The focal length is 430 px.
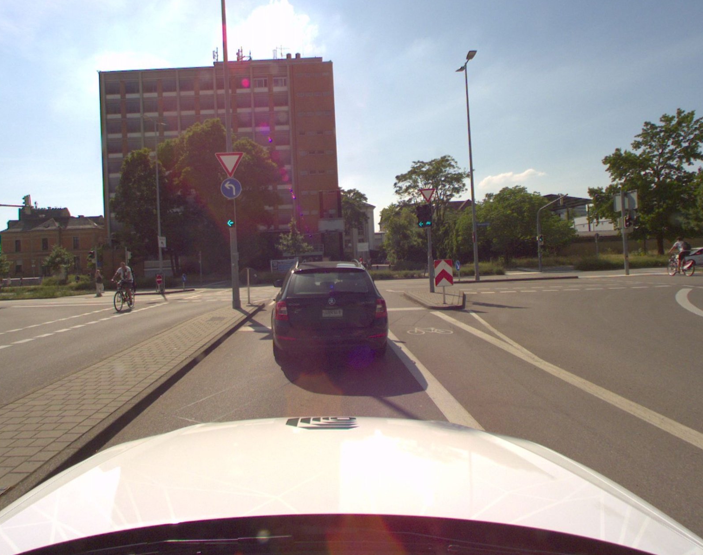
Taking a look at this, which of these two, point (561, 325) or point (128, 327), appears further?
point (128, 327)

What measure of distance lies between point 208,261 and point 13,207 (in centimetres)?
3824

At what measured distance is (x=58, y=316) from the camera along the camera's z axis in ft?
46.0

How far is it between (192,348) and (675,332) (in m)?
8.54

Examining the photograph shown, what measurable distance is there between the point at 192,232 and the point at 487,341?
149 feet

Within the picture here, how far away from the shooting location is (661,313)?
10650 millimetres

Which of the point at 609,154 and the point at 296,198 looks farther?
the point at 296,198

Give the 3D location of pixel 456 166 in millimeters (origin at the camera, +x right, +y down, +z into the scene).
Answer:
(15569, -16777, 65877)

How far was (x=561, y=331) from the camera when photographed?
866cm

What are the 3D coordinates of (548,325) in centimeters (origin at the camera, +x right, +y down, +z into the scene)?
(396, 96, 925)

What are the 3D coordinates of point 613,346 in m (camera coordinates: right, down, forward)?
(4.09, 1.06, 7.26)

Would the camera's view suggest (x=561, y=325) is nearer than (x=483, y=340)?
No

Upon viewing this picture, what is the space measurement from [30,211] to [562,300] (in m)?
27.9

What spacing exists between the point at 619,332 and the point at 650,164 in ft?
161

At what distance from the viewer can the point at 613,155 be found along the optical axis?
47.7m

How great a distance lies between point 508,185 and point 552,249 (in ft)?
32.0

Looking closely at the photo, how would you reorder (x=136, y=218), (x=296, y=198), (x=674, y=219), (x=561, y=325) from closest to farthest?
(x=561, y=325)
(x=674, y=219)
(x=136, y=218)
(x=296, y=198)

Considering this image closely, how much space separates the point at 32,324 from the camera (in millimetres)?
12202

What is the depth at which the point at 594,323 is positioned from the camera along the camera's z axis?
9.55 metres

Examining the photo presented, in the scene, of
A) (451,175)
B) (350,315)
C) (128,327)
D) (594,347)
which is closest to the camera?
(350,315)

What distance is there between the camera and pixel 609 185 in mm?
47538

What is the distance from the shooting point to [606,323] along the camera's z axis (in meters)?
9.40

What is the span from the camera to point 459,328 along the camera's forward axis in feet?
29.4
